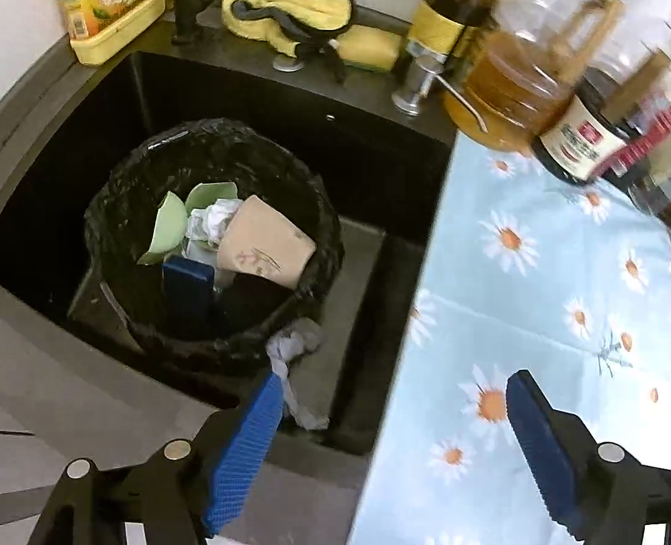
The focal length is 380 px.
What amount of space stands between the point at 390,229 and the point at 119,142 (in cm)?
39.3

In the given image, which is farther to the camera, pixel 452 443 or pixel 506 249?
pixel 506 249

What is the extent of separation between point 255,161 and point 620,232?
454 mm

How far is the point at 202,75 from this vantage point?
1.212 feet

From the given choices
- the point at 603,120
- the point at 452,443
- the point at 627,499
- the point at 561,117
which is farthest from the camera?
the point at 561,117

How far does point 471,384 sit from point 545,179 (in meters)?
0.256

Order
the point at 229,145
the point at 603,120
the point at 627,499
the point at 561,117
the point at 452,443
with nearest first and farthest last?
the point at 627,499, the point at 452,443, the point at 603,120, the point at 561,117, the point at 229,145

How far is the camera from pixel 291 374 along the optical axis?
42.4 cm

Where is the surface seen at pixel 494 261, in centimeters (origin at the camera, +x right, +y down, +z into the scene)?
(13.9, -1.0, 31.0)

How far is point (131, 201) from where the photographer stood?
37.2 centimetres

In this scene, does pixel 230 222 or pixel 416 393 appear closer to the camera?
pixel 416 393

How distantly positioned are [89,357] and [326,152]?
32.5 cm

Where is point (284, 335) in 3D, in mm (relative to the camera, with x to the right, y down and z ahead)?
(-56, 67, 400)

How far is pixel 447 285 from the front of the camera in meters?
0.292

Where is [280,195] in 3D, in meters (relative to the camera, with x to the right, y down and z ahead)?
(-0.066, -0.091, 0.438)

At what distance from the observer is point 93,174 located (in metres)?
0.392

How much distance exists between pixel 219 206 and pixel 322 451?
25.0cm

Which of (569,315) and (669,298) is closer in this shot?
(569,315)

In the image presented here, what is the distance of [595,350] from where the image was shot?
11.50 inches

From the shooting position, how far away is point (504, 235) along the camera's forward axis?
323 mm

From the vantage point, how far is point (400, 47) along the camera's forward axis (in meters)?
0.368

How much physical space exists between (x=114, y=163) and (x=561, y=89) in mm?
528

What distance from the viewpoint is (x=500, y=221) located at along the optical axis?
32.9 cm
